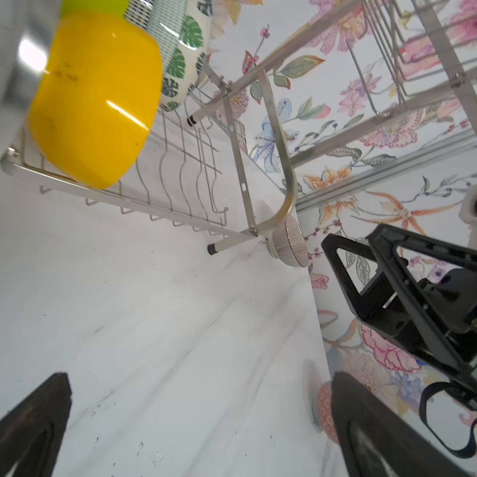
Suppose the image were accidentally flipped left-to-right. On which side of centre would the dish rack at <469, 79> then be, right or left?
Left
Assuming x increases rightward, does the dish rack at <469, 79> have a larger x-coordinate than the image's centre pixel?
Yes
